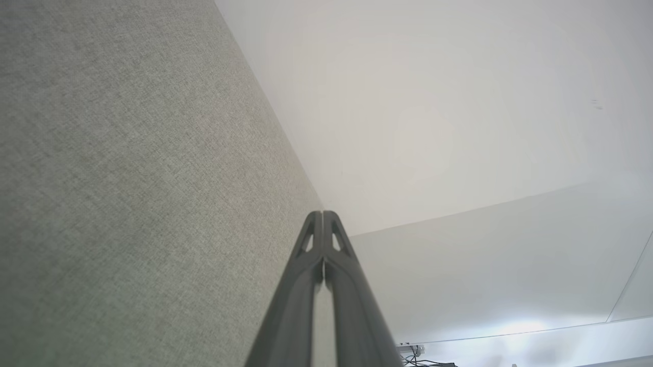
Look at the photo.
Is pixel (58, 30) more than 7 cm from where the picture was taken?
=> Yes.
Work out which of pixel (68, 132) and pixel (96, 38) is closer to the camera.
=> pixel (68, 132)
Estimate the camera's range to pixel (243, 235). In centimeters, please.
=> 23.3
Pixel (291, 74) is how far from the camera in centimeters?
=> 55.3
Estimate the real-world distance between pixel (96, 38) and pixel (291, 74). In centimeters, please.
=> 44.1
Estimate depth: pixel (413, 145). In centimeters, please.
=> 64.3
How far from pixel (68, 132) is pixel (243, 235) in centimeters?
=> 14.2
